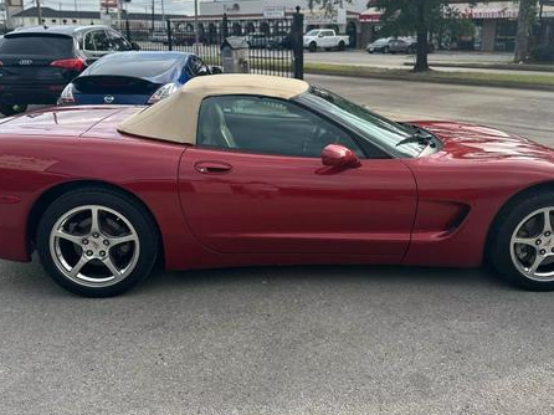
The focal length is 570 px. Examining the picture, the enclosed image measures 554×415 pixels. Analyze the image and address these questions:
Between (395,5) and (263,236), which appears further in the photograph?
(395,5)

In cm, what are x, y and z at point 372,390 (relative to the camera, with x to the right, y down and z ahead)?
(45, 86, 270)

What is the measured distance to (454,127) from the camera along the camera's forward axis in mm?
4610

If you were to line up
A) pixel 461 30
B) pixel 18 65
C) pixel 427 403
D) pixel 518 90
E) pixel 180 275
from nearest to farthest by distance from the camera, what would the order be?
pixel 427 403, pixel 180 275, pixel 18 65, pixel 518 90, pixel 461 30

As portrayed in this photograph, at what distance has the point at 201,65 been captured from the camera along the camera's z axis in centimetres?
940

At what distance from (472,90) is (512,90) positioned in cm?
116

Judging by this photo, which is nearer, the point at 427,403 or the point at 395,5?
the point at 427,403

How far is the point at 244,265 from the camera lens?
12.0 feet

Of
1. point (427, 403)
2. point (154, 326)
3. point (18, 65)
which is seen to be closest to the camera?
point (427, 403)

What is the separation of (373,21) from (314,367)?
170ft

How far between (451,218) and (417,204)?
0.24 m

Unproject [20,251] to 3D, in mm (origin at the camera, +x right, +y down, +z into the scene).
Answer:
(-1603, 272, 3644)

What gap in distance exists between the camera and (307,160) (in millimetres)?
3463

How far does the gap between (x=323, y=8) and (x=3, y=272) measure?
71.3 feet

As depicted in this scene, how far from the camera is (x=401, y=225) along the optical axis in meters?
3.47

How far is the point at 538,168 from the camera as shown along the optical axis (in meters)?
3.46

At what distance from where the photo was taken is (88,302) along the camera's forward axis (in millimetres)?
3579

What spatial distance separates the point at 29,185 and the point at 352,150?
197cm

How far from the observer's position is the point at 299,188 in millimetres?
3402

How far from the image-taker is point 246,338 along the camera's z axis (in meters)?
3.15

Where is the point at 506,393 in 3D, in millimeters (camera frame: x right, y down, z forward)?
(1070, 864, 2656)

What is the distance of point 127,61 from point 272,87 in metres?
4.76

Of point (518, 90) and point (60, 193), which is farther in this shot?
point (518, 90)
